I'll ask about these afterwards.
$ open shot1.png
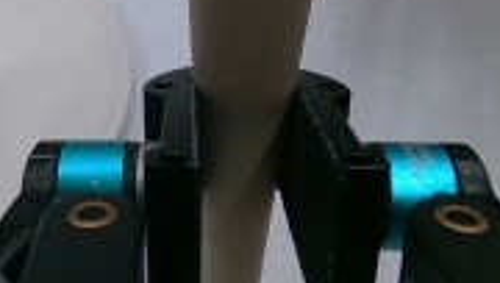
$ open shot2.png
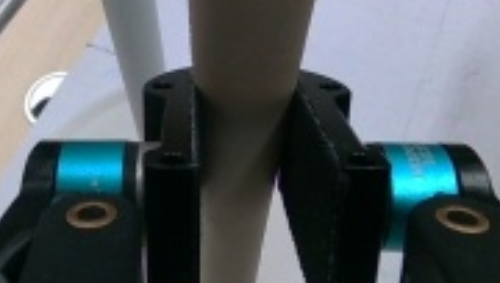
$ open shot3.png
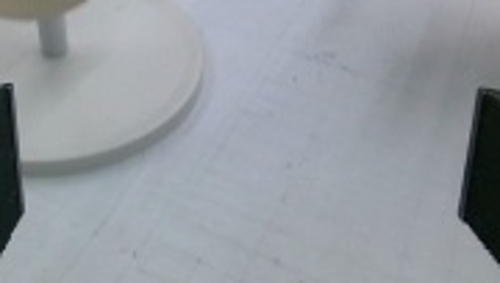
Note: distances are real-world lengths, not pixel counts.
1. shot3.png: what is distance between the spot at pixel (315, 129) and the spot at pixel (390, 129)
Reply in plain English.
About 51 mm, straight-line.
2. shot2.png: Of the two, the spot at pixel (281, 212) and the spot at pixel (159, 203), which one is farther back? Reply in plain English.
The spot at pixel (281, 212) is further away.
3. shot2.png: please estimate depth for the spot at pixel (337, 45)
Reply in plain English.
The depth is 486 mm.
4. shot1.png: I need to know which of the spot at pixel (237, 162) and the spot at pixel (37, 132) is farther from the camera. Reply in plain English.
Farther: the spot at pixel (37, 132)
